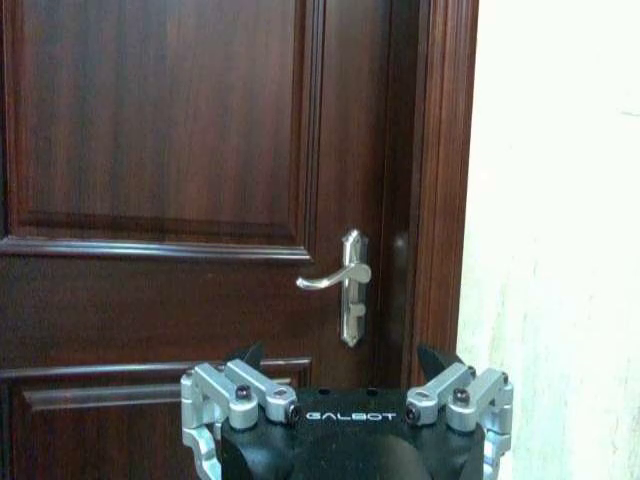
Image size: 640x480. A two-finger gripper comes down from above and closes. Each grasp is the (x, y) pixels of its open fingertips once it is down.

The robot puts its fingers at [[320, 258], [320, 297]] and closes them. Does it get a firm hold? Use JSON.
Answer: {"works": true}

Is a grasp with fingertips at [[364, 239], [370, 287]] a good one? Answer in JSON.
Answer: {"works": false, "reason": "off_balance"}

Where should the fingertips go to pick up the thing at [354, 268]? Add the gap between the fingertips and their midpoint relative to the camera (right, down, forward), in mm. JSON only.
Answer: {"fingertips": [[330, 259], [331, 289]], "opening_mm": 35, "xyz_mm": [7, 36, 502]}

